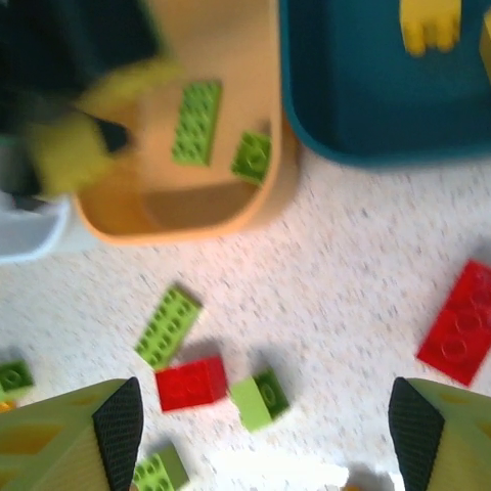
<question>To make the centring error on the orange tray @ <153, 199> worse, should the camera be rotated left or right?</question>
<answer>Right</answer>
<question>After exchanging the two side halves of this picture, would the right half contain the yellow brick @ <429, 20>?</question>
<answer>No</answer>
